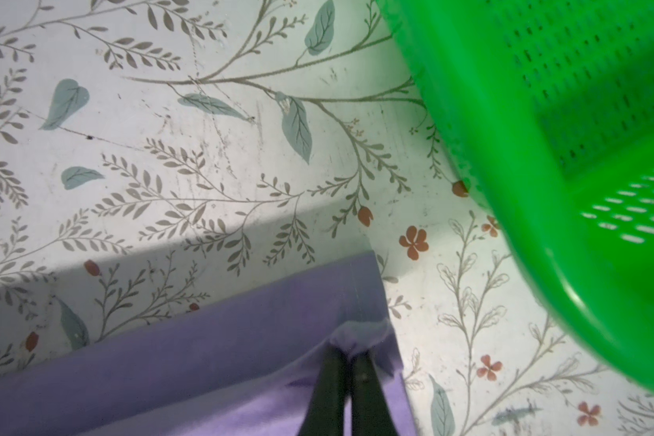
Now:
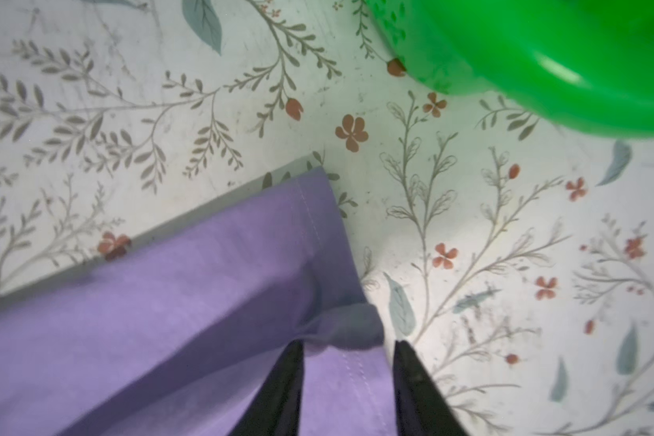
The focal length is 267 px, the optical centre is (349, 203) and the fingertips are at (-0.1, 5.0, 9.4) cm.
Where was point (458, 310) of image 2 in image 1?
[497, 422]
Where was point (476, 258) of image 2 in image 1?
[519, 374]
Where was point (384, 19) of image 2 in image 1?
[451, 147]
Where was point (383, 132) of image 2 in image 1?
[443, 245]
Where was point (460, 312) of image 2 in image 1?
[499, 424]
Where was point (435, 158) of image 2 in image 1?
[488, 274]
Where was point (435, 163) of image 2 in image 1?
[489, 279]
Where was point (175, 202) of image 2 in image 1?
[253, 284]
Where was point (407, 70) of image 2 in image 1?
[469, 192]
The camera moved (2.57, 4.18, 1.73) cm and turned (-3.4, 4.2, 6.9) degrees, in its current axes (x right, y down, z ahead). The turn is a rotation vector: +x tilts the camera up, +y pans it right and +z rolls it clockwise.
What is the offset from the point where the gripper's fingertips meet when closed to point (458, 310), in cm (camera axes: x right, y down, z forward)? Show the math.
In image 1: (497, 422)
Lens distortion: small, but non-square pixels can throw off triangulation
Estimated depth ≈ 14.6 cm
Right of the camera ≈ 6.0 cm
Down from the camera ≈ 5.5 cm
From the fingertips = (right, down, depth) - fingertips = (6.0, 5.5, 14.6) - (-0.1, 5.0, 9.4) = (6.1, 0.5, 5.2) cm
Between the fingers? no
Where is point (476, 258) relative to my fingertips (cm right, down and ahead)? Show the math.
In image 1: (519, 374)
Lens distortion: small, but non-square pixels can throw off triangulation
Estimated depth ≈ 14.6 cm
Right of the camera ≈ 6.9 cm
Down from the camera ≈ 2.8 cm
From the fingertips = (right, down, depth) - fingertips = (6.9, 2.8, 14.6) - (-0.1, 5.0, 9.4) = (7.0, -2.2, 5.2) cm
Between the fingers? no
